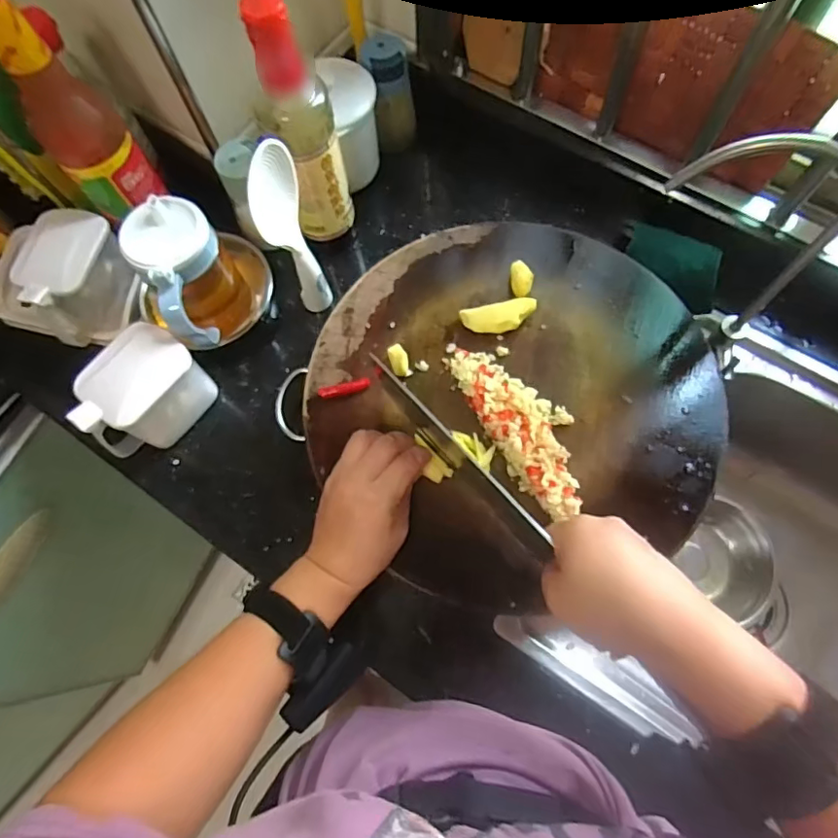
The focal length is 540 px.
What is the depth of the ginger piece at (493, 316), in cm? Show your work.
Edges: (460, 322), (537, 304)
True size ≈ 7.4 cm
Size in pixels = √((537 − 460)² + (322 − 304)²) = 79 px
Distance from the camera = focal length × true size ÷ size in pixels = 540 × 7.4 ÷ 79 = 50.6 cm
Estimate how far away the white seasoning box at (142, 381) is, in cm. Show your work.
Edges: (95, 439), (187, 348)
True size ≈ 12.1 cm
Size in pixels = √((187 − 95)² + (439 − 348)²) = 129 px
Distance from the camera = focal length × true size ÷ size in pixels = 540 × 12.1 ÷ 129 = 50.7 cm
